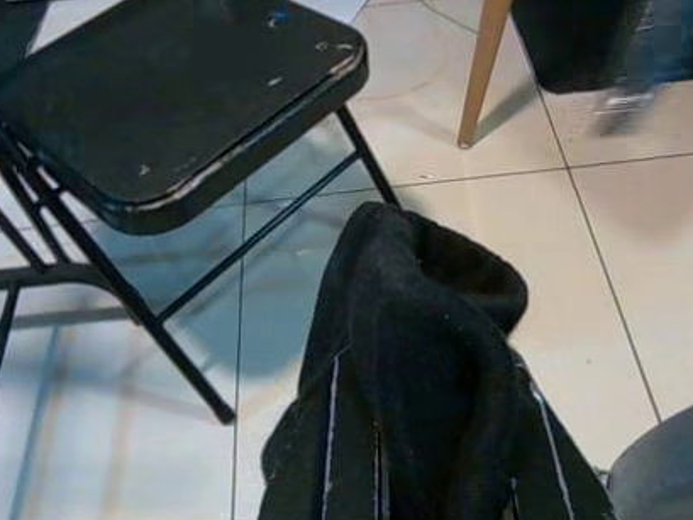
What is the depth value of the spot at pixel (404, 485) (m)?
Around 0.08 meters.
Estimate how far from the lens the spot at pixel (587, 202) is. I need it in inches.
Close to 43 inches.
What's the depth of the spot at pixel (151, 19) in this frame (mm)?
Approximately 860 millimeters.
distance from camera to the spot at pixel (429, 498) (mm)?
Roughly 76 millimeters from the viewpoint.
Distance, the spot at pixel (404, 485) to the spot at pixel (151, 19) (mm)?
~881 millimeters
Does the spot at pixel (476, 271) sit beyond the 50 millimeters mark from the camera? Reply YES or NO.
YES.
